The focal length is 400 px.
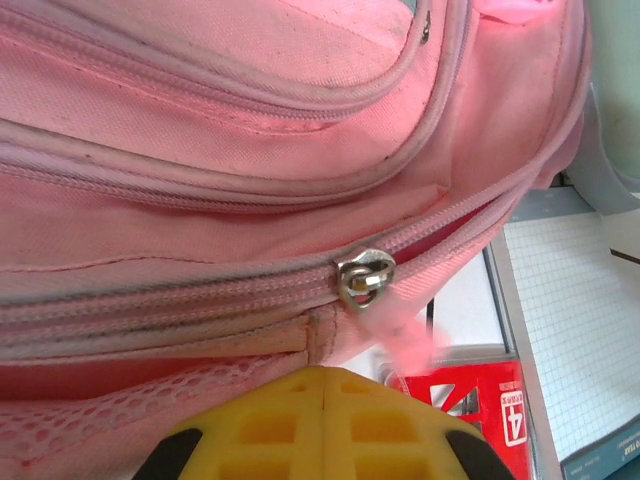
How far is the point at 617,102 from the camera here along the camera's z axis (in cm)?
21.3

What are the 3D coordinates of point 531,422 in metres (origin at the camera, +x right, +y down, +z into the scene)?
(0.100, 0.084, 0.184)

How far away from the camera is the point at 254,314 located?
0.09m

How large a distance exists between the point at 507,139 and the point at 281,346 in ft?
0.37

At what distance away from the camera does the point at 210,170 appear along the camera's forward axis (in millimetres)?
102

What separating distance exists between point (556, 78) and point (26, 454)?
0.669 ft

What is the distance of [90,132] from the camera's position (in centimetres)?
8.7

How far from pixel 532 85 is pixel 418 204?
8.0cm

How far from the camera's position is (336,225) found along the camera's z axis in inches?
4.59

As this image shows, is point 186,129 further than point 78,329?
Yes

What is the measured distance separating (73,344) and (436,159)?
127 millimetres

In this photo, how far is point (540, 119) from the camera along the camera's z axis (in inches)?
5.83

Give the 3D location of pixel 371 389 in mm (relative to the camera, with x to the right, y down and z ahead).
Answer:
(11, 29, 78)

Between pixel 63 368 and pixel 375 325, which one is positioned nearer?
pixel 63 368

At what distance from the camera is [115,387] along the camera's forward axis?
87 mm

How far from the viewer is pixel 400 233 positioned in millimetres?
97

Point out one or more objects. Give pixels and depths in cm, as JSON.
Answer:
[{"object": "zipper", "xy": [365, 278], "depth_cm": 9.0}]
